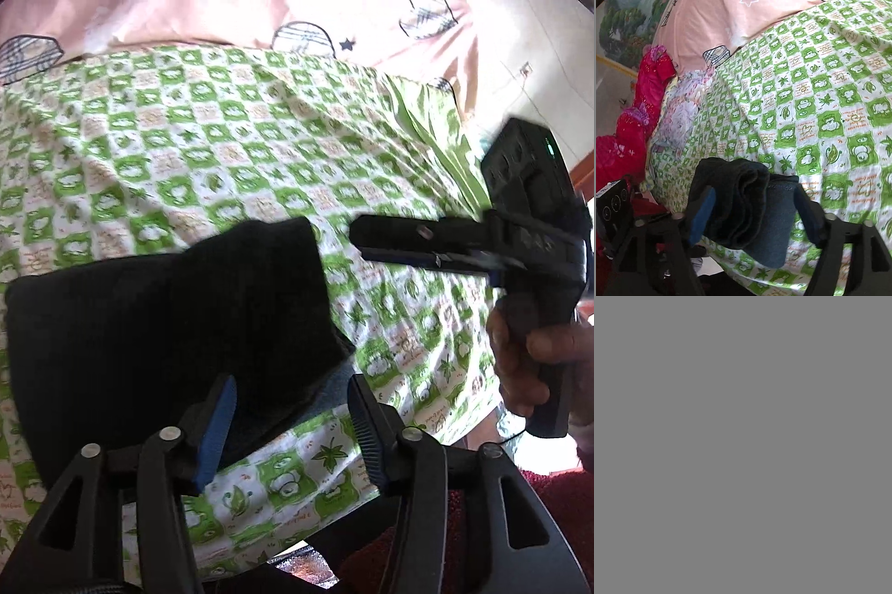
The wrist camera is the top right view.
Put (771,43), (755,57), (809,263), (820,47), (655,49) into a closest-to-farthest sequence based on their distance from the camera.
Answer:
(809,263), (820,47), (771,43), (755,57), (655,49)

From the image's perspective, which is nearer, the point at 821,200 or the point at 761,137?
the point at 821,200

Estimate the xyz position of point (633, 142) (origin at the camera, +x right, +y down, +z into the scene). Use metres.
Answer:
(-0.503, -0.029, 0.499)

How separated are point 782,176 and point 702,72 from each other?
0.672m

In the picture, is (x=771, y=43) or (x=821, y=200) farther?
(x=771, y=43)

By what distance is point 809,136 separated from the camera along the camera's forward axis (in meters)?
0.196

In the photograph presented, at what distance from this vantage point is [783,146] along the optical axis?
0.757 feet

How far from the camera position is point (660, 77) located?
1.968 ft

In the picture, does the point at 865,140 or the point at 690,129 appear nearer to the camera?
the point at 865,140

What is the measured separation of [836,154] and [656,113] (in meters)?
0.781

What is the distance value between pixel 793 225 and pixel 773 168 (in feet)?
0.329

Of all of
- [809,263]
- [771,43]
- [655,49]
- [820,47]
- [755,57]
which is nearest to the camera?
[809,263]

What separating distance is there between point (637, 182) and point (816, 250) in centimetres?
72.3

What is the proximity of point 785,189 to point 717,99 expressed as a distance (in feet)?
1.393

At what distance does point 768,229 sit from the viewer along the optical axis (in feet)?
0.491

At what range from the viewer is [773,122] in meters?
0.271

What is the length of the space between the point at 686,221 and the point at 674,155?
0.679m

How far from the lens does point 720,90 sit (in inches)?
19.70

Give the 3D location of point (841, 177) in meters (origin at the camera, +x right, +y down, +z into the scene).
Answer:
(0.118, 0.036, 0.140)

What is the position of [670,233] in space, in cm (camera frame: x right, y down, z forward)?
(-4.4, 4.9, 6.4)

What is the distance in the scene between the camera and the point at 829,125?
0.583 feet

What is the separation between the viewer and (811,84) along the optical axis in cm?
22.7

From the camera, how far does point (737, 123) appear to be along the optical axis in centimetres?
36.3
